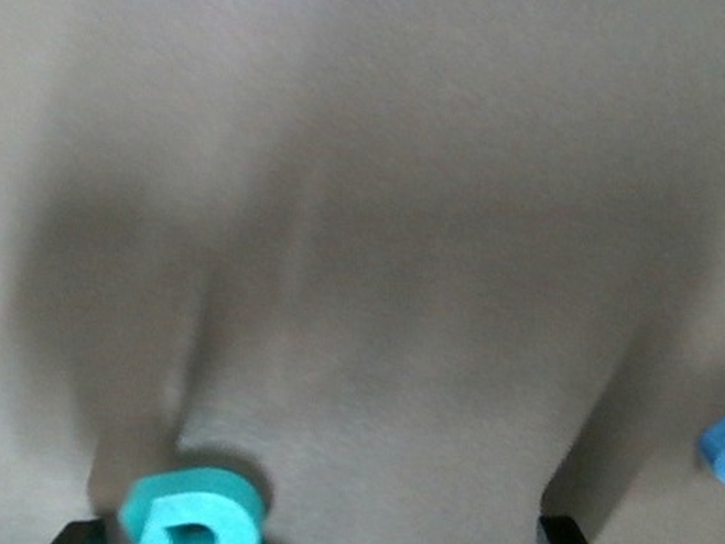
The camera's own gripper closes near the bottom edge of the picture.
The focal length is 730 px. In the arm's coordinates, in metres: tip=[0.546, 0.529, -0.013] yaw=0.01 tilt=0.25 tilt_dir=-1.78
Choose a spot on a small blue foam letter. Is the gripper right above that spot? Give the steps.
Small blue foam letter: at (190, 522)
Spot straight below the gripper: (324, 528)
Offset right in the image ≈ -0.024 m
Offset up in the image ≈ 0.016 m
Image right, in the arm's axes = (cos(yaw), sin(yaw)) = (cos(0.01), sin(0.01)) = (1.000, 0.010)
Image up, in the arm's axes = (-sin(yaw), cos(yaw)) = (-0.010, 1.000)
Move = offset right × image right + offset up × image up = -0.024 × (1.000, 0.010) + 0.016 × (-0.010, 1.000) = (-0.024, 0.016) m
Target = tip + move = (0.546, 0.529) + (-0.024, 0.016) = (0.522, 0.545) m
Length of the move = √((-0.024)² + 0.016²) = 0.029 m
Lined up (within 0.02 m)? 0.029 ≥ 0.02, so no
